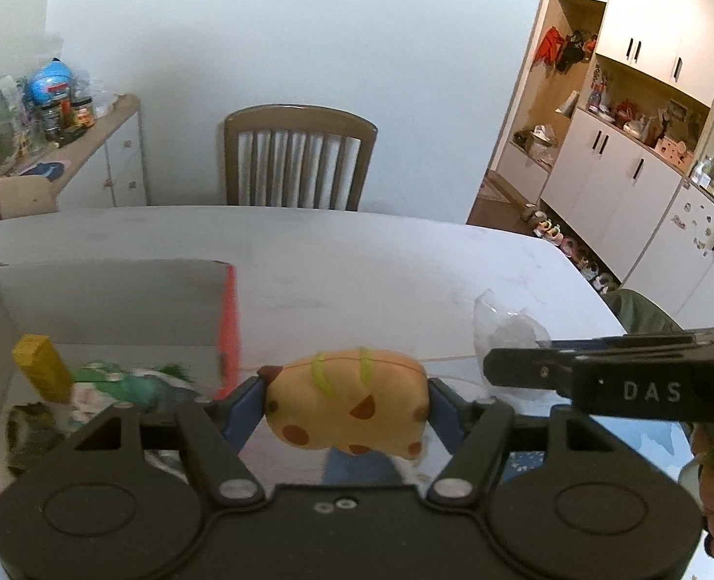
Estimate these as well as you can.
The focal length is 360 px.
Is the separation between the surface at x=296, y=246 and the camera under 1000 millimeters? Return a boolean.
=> True
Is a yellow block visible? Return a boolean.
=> True
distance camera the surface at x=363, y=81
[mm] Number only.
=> 977
